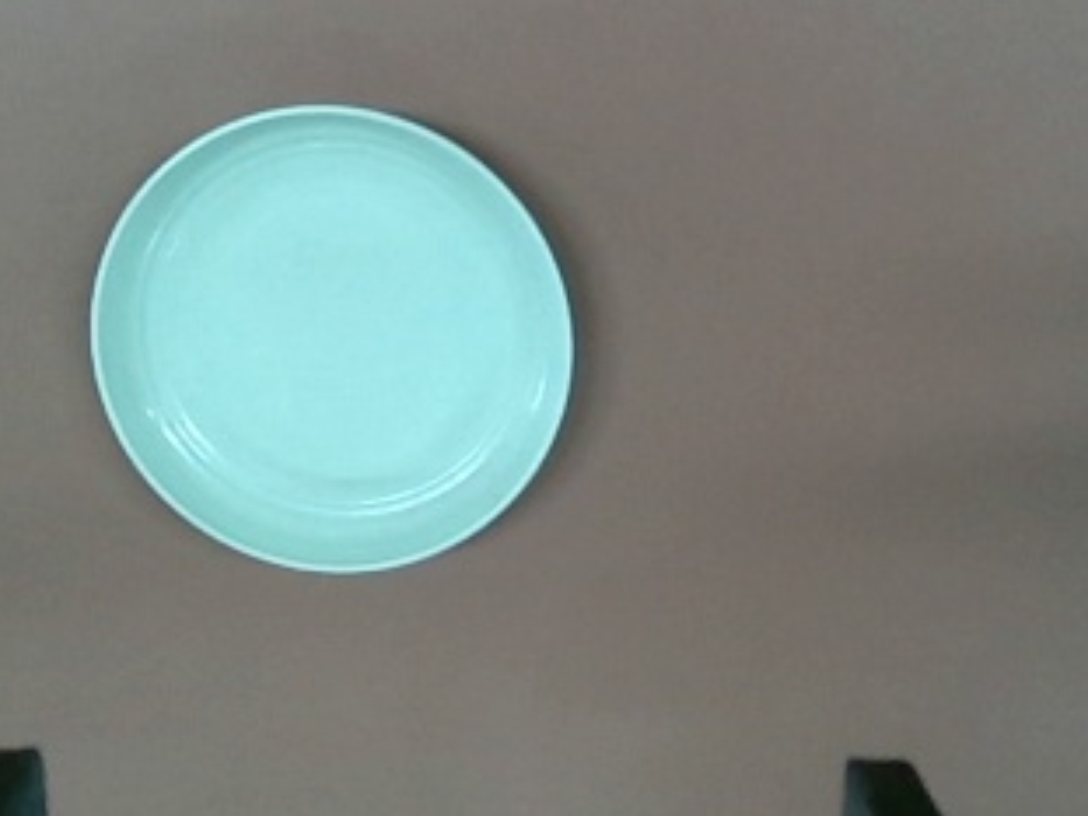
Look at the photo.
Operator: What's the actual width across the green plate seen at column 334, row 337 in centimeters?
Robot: Approx. 20.0 centimeters.
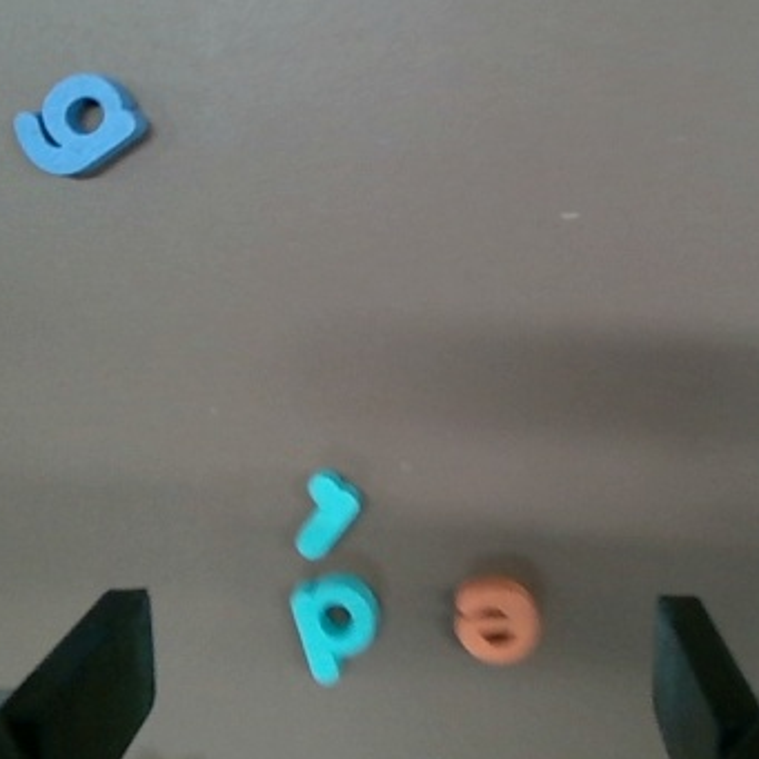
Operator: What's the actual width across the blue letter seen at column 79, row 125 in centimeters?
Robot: Approx. 2.5 centimeters.
